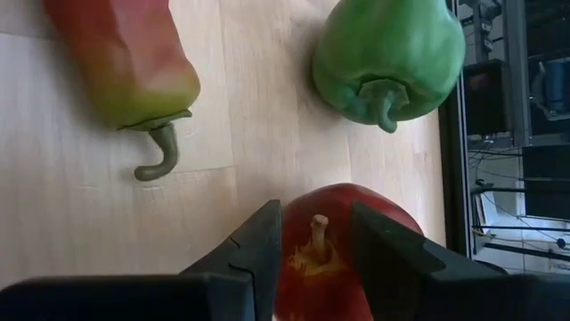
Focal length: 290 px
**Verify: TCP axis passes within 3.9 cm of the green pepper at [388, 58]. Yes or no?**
No.

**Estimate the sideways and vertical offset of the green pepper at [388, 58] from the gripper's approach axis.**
3.8 cm to the right; 5.4 cm up.

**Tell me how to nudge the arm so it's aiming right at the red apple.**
0.2 cm to the right; 3.0 cm down.

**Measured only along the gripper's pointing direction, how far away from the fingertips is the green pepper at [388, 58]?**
5.0 cm.

